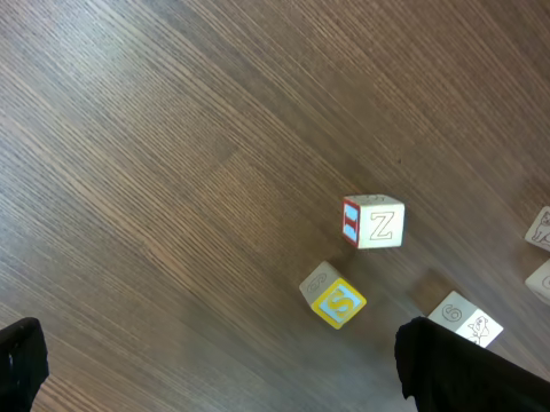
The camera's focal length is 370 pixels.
Input: Teleop check — nudging the hand 30cm forward, would it still be short of the pale wooden cube at pixel x=457, y=314?
[A] Yes [B] No
Output: B
Input: From the wrist camera view, how far is the yellow cube at pixel x=335, y=299 from the fingertips?
[A] 33cm [B] 18cm
Output: B
Input: Tell me the sideways distance I'd have to cover to line up with the pale wooden cube at pixel x=457, y=314.
[A] right 17cm [B] left 17cm
Output: A
